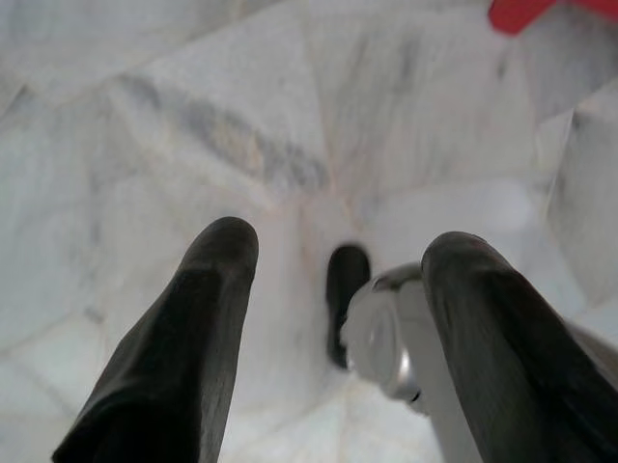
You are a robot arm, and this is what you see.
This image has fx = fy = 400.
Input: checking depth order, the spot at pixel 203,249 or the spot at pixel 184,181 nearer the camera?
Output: the spot at pixel 203,249
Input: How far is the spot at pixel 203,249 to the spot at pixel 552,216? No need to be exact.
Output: 29 inches
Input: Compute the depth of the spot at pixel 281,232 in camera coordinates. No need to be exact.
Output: 25 inches
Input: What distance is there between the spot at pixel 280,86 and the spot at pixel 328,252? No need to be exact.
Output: 11 inches
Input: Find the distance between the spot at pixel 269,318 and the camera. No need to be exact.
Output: 24 inches
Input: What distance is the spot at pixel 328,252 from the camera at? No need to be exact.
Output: 25 inches
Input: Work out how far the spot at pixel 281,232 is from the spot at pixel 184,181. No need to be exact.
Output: 7 inches
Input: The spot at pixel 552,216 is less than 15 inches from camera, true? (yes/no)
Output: no
